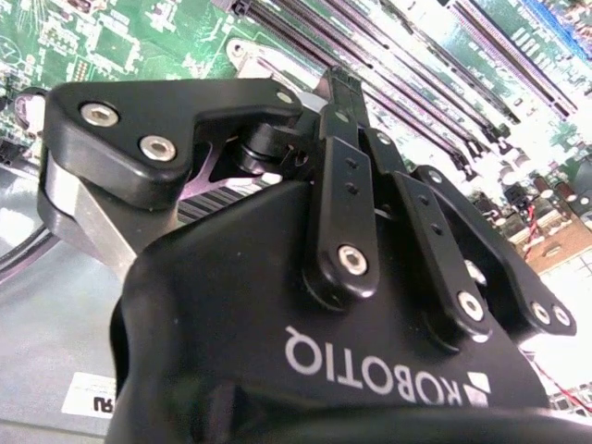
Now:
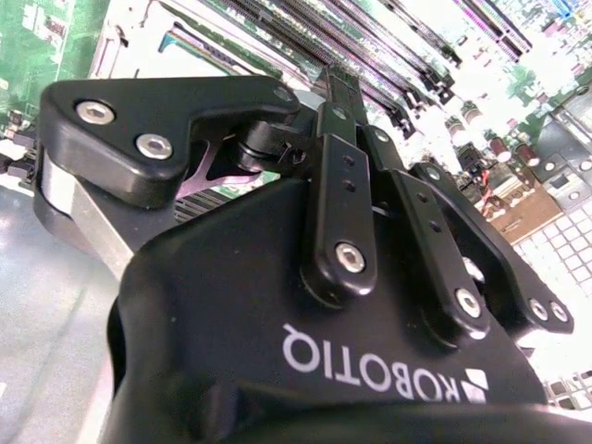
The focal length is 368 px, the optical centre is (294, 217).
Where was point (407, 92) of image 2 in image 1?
[469, 141]
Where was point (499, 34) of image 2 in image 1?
[552, 100]
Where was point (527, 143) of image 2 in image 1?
[565, 181]
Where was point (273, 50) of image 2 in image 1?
hidden
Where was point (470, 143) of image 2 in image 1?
[517, 182]
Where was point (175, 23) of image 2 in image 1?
hidden
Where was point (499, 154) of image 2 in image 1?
[542, 192]
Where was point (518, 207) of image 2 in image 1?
[556, 235]
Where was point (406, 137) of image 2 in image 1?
[468, 180]
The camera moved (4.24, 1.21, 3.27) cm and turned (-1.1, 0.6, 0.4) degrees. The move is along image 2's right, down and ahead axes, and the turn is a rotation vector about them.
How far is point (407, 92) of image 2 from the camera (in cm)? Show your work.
Same point in image 1: (469, 141)
Lens distortion: small
With the camera's turn undone = (469, 141) rotated by (1.1, -0.6, -0.4) degrees = (464, 133)
Shift in x = 464 - 407 = 57 px
Pixels from centre = 464 - 294 = 170 px
Depth = (focal length × move right - pixels from centre × move ahead) / shift = (368 × 4.24 - 170 × 3.27) / 57 = (1560.32 - 555.9) / 57 = 1004.42 / 57 = 17.6 cm
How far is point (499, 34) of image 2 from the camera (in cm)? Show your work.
Same point in image 1: (552, 100)
Lens distortion: small
With the camera's turn undone = (552, 100) rotated by (1.1, -0.6, -0.4) degrees = (547, 91)
Shift in y = 91 - 34 = 57 px
Pixels from centre = 91 - 217 = -126 px
Depth = (focal length × move down - pixels from centre × move ahead) / shift = (368 × 1.21 - (-126) × 3.27) / 57 = (445.28 - (-412.02)) / 57 = 857.3 / 57 = 15.0 cm
